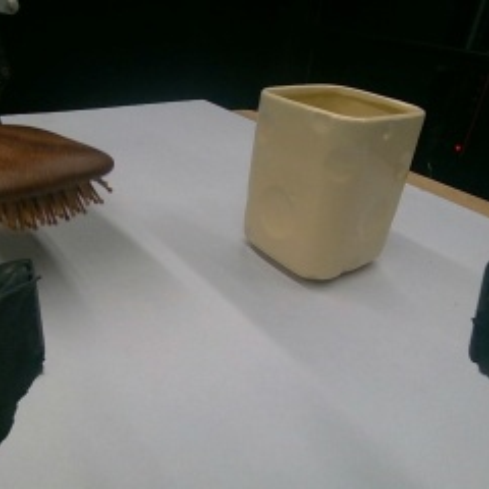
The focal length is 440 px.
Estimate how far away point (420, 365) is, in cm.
23.5
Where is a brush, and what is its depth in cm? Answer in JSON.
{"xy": [15, 172], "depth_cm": 24.1}
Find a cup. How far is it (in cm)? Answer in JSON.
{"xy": [337, 137], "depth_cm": 23.7}
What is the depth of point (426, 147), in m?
1.838
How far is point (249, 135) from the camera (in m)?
0.577
